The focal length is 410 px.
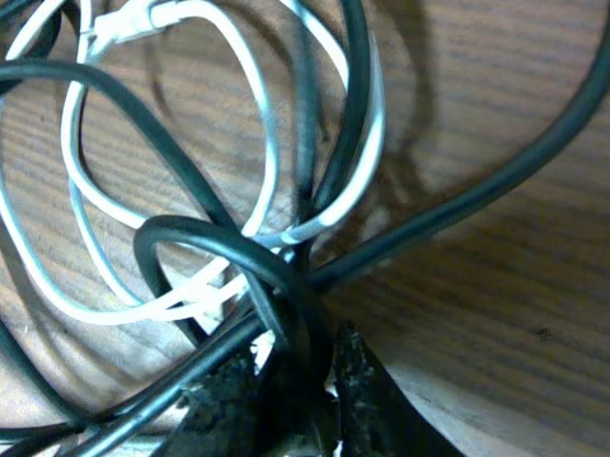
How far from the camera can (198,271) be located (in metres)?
0.116

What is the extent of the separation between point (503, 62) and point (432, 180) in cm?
2.8

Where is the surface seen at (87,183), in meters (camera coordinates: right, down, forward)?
(-0.068, -0.014, 0.125)

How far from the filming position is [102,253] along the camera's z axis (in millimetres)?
128

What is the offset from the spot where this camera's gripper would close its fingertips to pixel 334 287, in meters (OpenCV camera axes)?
(0.012, -0.021, 0.002)

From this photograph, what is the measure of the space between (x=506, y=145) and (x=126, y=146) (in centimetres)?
10.2

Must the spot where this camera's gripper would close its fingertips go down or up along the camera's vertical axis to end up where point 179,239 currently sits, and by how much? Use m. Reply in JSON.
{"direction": "up", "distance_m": 0.032}

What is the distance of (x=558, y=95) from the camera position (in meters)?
0.087

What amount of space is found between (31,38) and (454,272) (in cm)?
14.2

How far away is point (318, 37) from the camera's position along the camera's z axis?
10.0 centimetres

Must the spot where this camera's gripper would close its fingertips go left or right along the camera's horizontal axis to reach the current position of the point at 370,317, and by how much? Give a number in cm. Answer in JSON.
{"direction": "right", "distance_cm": 2.1}

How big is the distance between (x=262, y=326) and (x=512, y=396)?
0.060 metres

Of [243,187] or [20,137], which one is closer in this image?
[243,187]

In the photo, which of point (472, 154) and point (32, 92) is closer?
point (472, 154)

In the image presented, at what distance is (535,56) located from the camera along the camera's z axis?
0.286ft

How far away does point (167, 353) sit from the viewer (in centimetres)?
12.4

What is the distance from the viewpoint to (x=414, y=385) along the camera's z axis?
10.2 centimetres

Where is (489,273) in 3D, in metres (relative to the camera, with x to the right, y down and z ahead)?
(0.041, 0.010, 0.094)

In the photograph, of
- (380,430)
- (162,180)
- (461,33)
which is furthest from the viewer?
(162,180)

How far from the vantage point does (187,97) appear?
113mm

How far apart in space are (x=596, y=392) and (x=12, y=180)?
17.8cm

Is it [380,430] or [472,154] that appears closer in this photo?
[380,430]

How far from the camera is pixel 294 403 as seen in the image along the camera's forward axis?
0.079 metres

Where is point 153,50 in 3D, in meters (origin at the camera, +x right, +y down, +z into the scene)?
(-0.043, -0.051, 0.115)

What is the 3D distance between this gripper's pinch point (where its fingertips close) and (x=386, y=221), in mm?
44

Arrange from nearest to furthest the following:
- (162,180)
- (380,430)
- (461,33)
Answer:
(380,430) < (461,33) < (162,180)

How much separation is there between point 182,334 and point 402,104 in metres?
0.088
